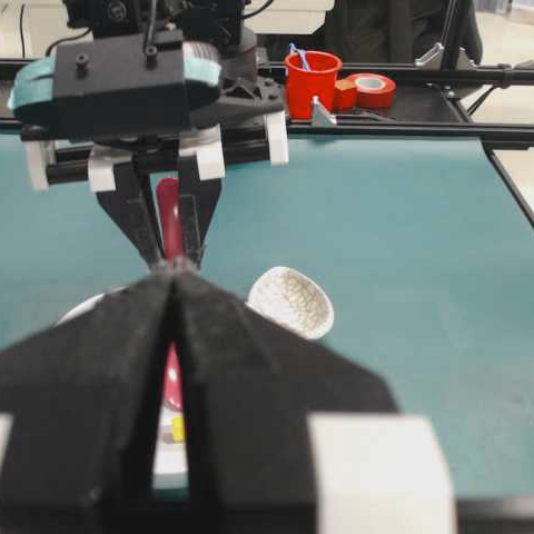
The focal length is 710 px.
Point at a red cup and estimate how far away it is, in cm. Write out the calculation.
Position in the image: (313, 81)
Opposite edges: (285, 82), (334, 91)
Size in the image = √((334 − 285)² + (91 − 82)²) = 50 px
True size ≈ 5.6 cm
Distance = focal length × true size ÷ size in the image = 710 × 5.6 ÷ 50 = 79.5 cm
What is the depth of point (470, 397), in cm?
46.9
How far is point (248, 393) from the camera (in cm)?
6.4
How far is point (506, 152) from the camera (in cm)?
77.5
